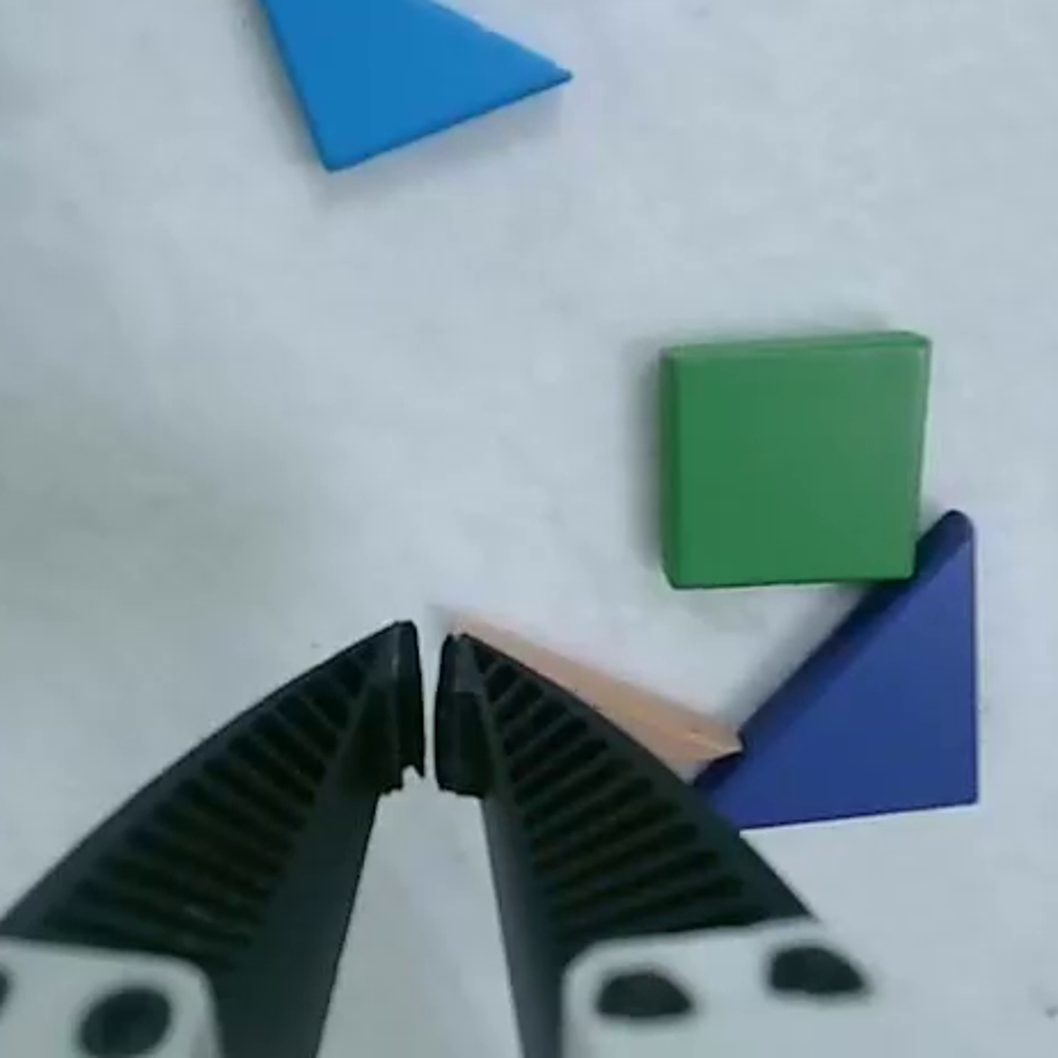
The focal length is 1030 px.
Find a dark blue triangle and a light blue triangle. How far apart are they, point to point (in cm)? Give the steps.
Dark blue triangle: at (871, 717), depth ≈ 15.7 cm
Light blue triangle: at (390, 56), depth ≈ 13.2 cm
Difference across the image ≈ 11.4 cm
Depth difference = 15.7 - 13.2 = 2.5 cm
Distance = √(difference across the image² + depth difference²) = √(11.4² + 2.5²) = 11.7 cm
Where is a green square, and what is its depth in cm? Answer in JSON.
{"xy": [795, 461], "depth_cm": 14.5}
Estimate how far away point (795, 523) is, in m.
0.148
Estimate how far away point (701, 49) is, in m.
0.137
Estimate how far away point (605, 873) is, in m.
0.091
